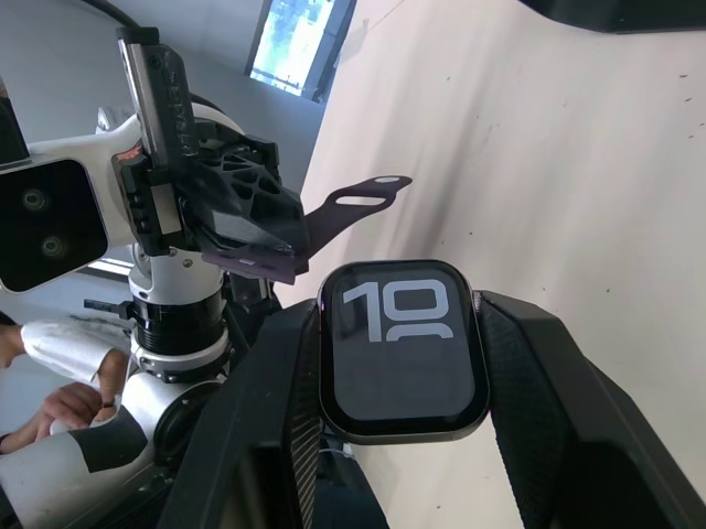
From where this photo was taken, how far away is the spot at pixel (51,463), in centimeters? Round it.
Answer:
Its depth is about 27 cm.
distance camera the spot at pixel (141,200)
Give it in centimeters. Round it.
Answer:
About 16 cm from the camera.
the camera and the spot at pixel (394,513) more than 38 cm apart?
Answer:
no
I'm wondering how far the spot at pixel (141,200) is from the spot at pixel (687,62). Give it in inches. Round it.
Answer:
They're about 8 in apart.
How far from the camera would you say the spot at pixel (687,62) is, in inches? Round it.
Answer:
I'd say 6 in.
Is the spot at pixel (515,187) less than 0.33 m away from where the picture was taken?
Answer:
yes
